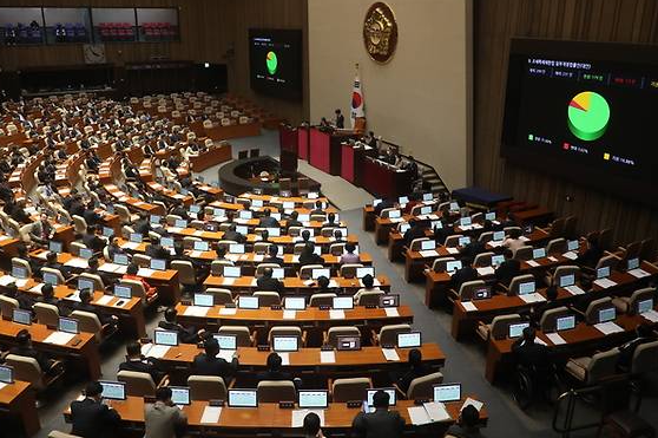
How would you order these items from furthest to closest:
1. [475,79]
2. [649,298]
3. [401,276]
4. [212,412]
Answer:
[475,79], [401,276], [649,298], [212,412]

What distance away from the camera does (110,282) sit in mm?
10715

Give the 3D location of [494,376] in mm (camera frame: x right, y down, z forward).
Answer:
(2506, 2369, 8495)

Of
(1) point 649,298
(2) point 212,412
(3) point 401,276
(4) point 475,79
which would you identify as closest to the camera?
(2) point 212,412

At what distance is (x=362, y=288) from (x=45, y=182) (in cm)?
1178

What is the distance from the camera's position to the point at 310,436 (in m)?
6.00

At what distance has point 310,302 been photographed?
941 centimetres

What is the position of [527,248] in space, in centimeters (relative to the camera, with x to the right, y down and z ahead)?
(407, 60, 1144)

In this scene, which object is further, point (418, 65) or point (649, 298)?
point (418, 65)

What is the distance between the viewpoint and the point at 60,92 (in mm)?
31479

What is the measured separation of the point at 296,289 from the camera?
1022 centimetres

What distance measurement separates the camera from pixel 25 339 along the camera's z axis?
25.9ft

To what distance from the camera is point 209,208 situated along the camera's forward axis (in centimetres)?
1503

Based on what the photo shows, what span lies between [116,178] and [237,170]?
13.7 ft

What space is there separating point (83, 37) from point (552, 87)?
27477mm

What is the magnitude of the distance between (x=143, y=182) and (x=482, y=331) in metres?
12.2

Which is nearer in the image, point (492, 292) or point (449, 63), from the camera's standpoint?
point (492, 292)

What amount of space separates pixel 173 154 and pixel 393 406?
1700cm

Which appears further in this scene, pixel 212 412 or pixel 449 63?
pixel 449 63

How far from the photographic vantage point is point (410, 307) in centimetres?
1097

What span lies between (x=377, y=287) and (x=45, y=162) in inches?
532

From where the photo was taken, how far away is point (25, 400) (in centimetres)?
728

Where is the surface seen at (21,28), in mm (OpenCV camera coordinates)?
(-16601, -10265, 30017)
